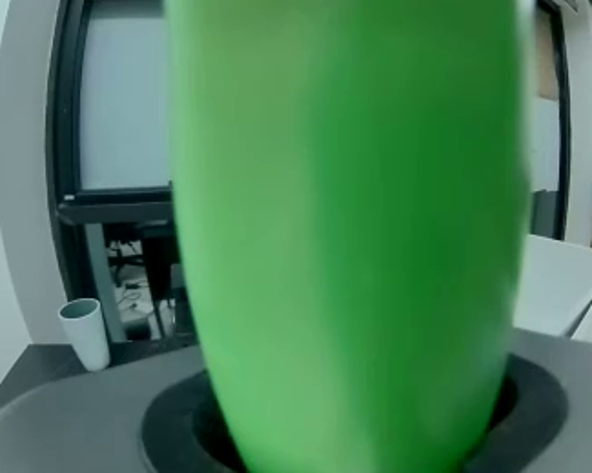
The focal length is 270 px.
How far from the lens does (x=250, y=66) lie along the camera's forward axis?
1.32 inches

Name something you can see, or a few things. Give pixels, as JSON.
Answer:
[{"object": "bottle", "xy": [343, 133]}]

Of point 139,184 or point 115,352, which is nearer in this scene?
point 115,352

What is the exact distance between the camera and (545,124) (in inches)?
61.81

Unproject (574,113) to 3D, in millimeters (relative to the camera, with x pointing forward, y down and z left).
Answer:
(1537, -1016, -2517)

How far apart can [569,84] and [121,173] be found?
3.364m

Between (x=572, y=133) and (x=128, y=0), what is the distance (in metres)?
3.306

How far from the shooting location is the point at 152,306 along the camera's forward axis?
1981mm

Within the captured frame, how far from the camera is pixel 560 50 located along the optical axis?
142.7 cm

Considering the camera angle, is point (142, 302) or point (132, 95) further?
point (142, 302)

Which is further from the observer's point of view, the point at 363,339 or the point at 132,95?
the point at 132,95

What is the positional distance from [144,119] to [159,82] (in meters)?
0.140

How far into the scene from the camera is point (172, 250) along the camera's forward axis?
1.585 meters

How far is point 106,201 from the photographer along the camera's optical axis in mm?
878

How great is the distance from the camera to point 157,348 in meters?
0.559

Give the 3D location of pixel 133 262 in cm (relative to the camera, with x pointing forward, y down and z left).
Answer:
(256.5, 29.0, 154.3)

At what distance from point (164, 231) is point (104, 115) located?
80.1cm

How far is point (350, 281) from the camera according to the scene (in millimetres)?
37
